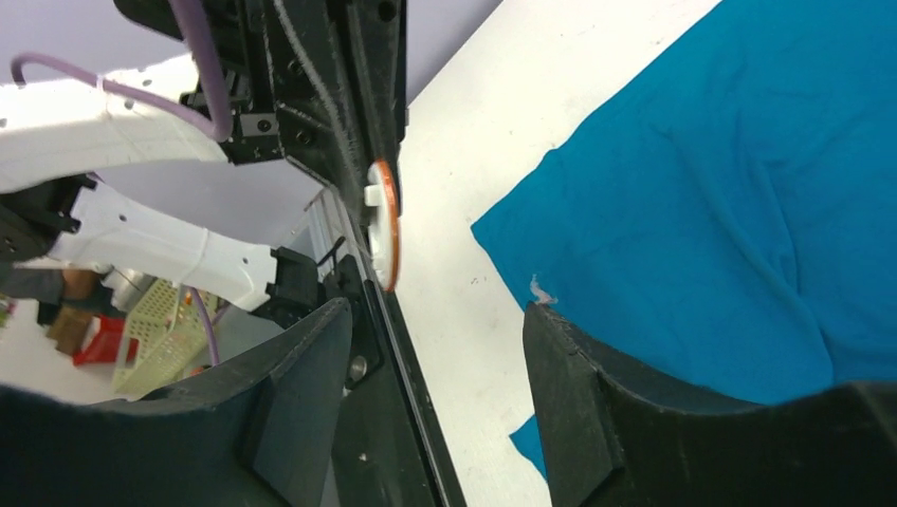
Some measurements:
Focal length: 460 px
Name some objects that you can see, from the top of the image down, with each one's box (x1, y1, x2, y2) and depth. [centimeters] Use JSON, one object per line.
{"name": "blue cloth", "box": [473, 0, 897, 403], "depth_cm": 35.8}
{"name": "light green plastic basket", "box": [112, 280, 218, 397], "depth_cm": 88.3}

